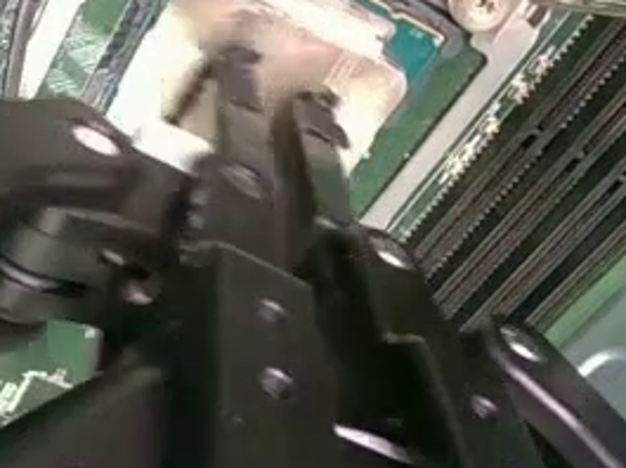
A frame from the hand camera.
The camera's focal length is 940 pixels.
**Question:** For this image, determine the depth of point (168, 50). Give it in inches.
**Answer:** Roughly 5.9 in.

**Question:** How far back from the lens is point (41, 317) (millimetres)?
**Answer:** Roughly 105 mm.

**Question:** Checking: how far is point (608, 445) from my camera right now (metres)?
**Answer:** Roughly 0.112 m.

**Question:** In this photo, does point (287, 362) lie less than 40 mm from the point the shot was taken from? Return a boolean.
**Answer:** False

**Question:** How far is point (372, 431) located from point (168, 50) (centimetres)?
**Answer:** Roughly 7.6 cm.

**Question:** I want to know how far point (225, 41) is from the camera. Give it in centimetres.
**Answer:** Roughly 15.2 cm.

